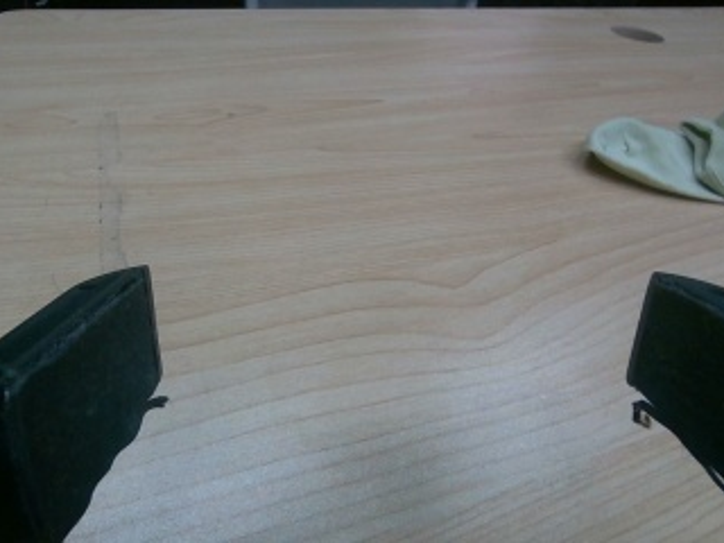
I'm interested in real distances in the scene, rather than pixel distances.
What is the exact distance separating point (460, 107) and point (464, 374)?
21.1cm

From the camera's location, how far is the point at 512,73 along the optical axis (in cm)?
36.9

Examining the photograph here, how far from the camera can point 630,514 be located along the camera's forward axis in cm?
12.7

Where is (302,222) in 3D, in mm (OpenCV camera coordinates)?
(-25, -20, 204)

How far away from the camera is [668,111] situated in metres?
0.34

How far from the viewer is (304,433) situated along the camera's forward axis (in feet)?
0.44

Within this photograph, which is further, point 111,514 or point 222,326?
point 222,326

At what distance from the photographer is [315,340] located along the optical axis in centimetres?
15.9

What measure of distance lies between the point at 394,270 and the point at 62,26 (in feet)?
1.12

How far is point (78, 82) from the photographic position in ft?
0.93

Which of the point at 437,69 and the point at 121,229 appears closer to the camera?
the point at 121,229

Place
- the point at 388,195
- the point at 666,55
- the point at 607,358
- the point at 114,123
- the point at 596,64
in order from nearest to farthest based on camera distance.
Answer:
the point at 607,358, the point at 388,195, the point at 114,123, the point at 596,64, the point at 666,55

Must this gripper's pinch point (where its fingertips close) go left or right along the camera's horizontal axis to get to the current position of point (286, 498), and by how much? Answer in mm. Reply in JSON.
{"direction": "left", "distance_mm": 26}

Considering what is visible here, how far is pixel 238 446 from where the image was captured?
0.13 meters

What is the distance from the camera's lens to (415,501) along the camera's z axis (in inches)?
4.86

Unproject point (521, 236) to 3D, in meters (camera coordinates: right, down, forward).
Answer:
(0.069, -0.015, 0.214)

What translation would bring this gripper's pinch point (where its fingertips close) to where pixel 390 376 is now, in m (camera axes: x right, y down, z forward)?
(0.002, 0.026, 0.038)

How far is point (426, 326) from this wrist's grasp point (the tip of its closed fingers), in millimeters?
59

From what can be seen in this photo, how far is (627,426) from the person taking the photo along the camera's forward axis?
0.483 ft

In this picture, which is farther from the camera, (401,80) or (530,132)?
(401,80)

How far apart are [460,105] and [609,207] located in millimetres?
121

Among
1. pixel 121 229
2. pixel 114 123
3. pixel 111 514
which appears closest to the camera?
pixel 111 514

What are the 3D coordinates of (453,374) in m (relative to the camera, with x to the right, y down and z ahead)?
(0.029, 0.032, 0.154)

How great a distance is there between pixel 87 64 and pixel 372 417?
299 millimetres

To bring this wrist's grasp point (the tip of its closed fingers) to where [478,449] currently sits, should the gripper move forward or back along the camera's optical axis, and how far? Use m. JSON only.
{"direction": "forward", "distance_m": 0.023}

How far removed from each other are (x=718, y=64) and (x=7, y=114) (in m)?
0.54

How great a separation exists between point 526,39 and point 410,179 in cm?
28.5
